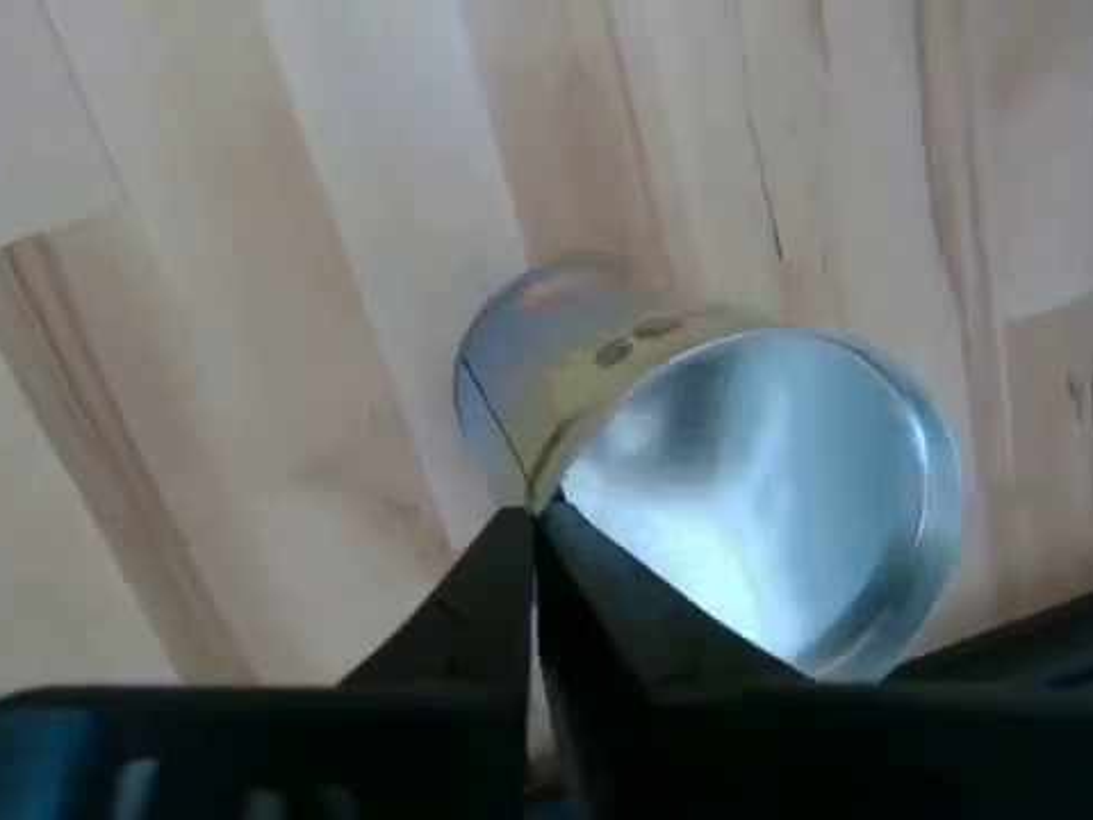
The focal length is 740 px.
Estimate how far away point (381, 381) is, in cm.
19.3
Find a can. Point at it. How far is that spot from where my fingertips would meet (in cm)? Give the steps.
Where the fingertips would meet: pixel (529, 538), depth ≈ 10.9 cm
Can: pixel (741, 443), depth ≈ 13.6 cm
Forward = object depth − fingertip depth = 13.6 − 10.9 = 2.7 cm
Right of the fingertips ≈ 4.1 cm
Down from the fingertips ≈ -1.3 cm
Straight-line distance = √(forward² + right² + down²) = √(2.7² + 4.1² + (-1.3)²) = 5.1 cm
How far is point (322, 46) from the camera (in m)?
0.173
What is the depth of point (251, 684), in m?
0.209
